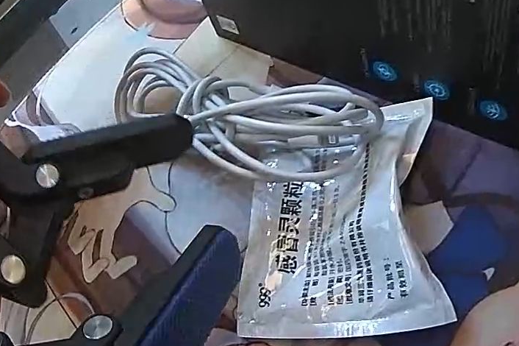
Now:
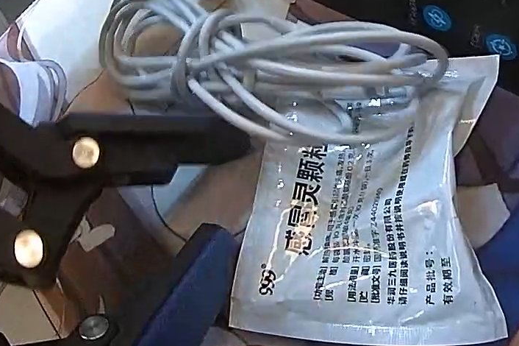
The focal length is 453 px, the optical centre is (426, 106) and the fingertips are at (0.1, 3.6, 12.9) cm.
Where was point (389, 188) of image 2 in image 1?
[352, 213]
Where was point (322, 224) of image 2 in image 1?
[303, 247]
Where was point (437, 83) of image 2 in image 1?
[380, 130]
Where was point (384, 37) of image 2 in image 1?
[333, 96]
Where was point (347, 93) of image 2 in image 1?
[307, 142]
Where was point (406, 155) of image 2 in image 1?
[363, 186]
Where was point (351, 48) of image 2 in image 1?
[308, 105]
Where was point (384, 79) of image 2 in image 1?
[335, 129]
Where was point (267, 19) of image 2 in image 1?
[247, 83]
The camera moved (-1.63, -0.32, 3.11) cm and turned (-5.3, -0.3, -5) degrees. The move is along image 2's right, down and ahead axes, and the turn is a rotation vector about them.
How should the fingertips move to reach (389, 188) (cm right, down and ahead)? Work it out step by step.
Same point in image 1: (352, 213)
Lens distortion: too large to triangulate
Estimated depth ~ 11.5 cm
Right of the camera = (x - centre x) * depth / focal length = (389 - 426) * 11.5 / 453 = -0.9 cm
Down from the camera = (y - centre y) * depth / focal length = (188 - 106) * 11.5 / 453 = 2.1 cm
From the fingertips = (right, down, depth) - fingertips = (-0.9, 2.1, 11.5) - (0.1, 3.6, 12.9) = (-1.0, -1.5, -1.4) cm
If I closed now, would that point be between the fingertips? no
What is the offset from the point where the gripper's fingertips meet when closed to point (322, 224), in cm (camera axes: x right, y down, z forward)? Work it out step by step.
Same point in image 1: (303, 247)
Lens distortion: too large to triangulate
Estimated depth ~ 11.5 cm
Right of the camera ~ -2.8 cm
Down from the camera ~ 3.1 cm
From the fingertips = (right, down, depth) - fingertips = (-2.8, 3.1, 11.5) - (0.1, 3.6, 12.9) = (-2.9, -0.5, -1.4) cm
If I closed now, would that point be between the fingertips? maybe
